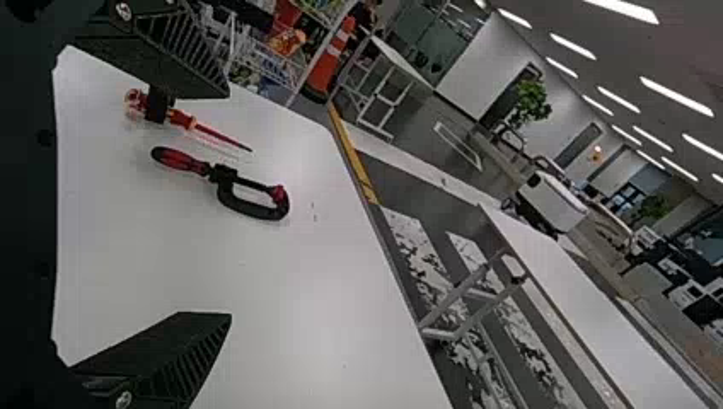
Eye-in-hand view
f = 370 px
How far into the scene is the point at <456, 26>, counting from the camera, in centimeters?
723.6
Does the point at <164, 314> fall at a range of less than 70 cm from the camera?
yes
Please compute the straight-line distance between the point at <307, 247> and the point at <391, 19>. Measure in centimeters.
730.0
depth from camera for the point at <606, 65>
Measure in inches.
249.5
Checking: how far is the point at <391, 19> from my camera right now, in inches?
273.3
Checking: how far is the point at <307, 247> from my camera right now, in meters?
0.571
